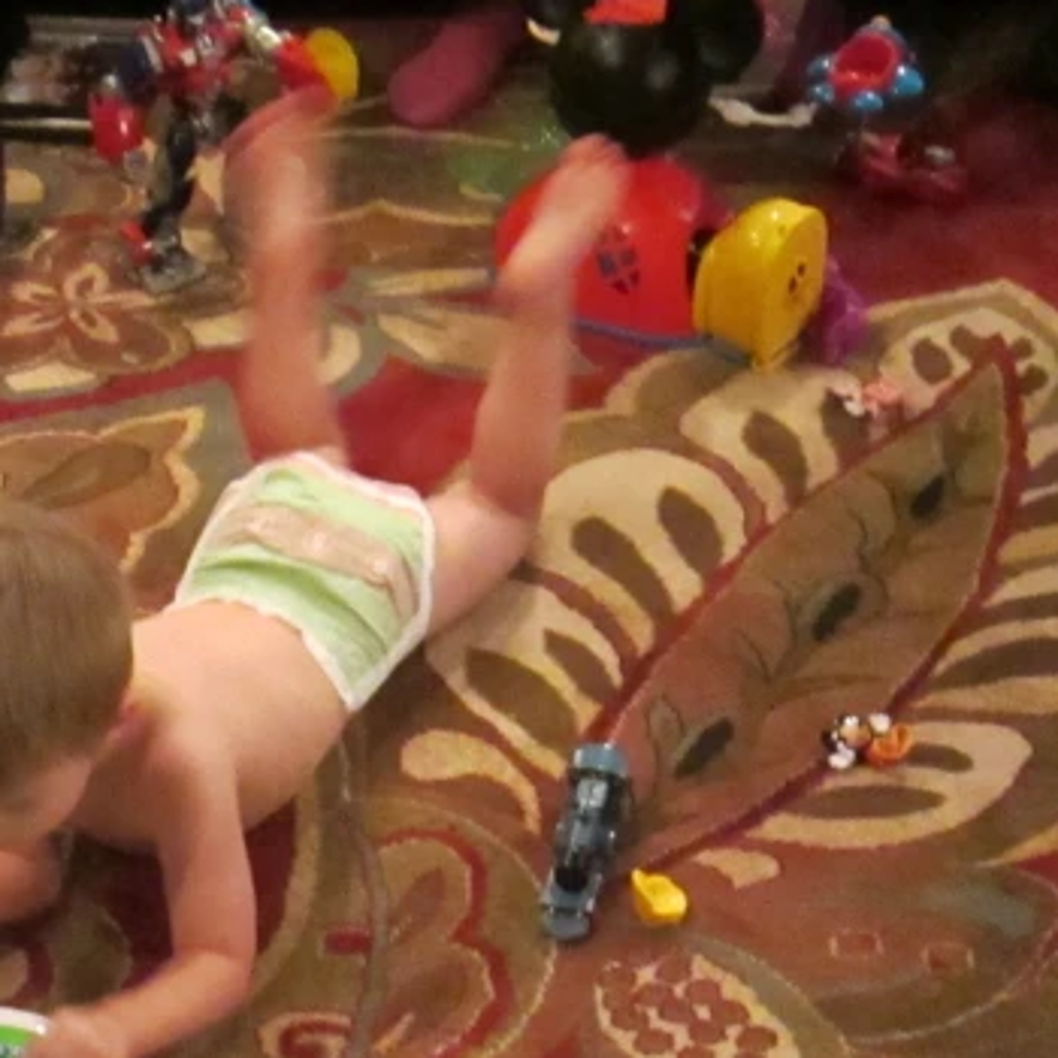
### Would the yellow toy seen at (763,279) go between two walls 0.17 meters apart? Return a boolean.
True

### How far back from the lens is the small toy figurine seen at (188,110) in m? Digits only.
2.90

